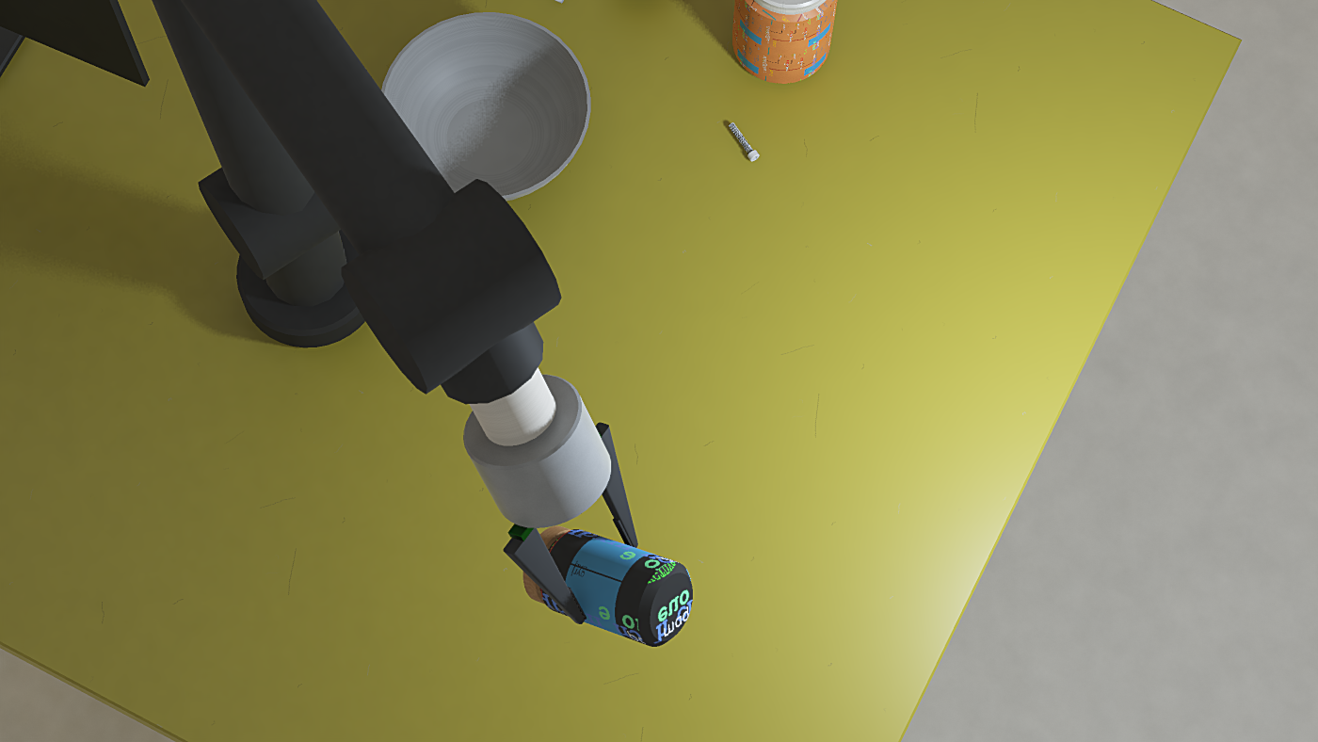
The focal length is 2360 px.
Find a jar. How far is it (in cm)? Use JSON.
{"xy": [618, 586], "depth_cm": 161.6}
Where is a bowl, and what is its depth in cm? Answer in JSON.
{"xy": [491, 101], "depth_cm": 212.4}
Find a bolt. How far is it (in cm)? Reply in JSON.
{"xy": [744, 142], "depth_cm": 210.8}
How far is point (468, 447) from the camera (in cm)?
153.3
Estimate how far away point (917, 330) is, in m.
2.052
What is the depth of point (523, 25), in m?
2.089
